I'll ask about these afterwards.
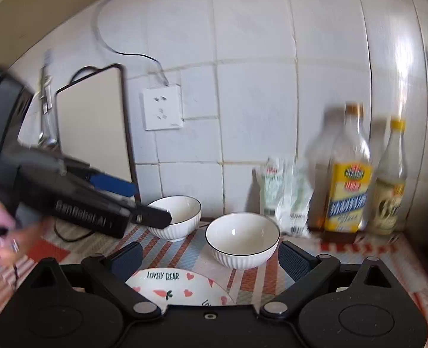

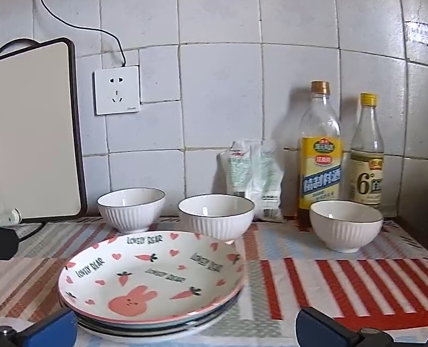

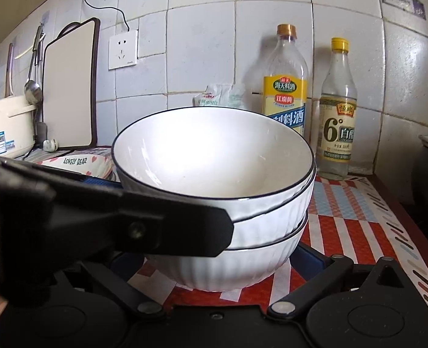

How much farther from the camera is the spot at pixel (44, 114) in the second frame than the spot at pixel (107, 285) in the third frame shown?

0.550 metres

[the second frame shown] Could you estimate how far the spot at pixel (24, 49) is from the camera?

0.597 metres

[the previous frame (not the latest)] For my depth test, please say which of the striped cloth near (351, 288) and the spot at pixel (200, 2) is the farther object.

The spot at pixel (200, 2)

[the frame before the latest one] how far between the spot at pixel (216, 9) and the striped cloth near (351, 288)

0.526 metres

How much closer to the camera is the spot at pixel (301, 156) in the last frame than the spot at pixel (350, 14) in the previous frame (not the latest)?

0.465 metres

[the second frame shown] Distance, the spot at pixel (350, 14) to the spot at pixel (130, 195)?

0.567 metres

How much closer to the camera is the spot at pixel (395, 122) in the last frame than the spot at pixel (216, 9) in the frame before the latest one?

0.258 metres

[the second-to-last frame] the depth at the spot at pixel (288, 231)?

0.575 metres

